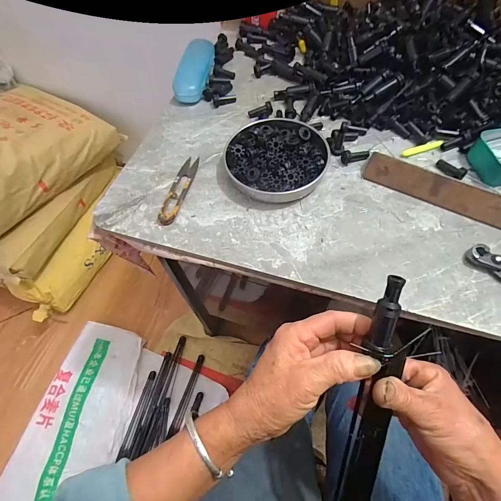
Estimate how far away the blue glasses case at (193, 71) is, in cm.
54.5
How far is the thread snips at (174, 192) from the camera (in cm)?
42.4
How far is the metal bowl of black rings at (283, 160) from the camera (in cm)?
43.1
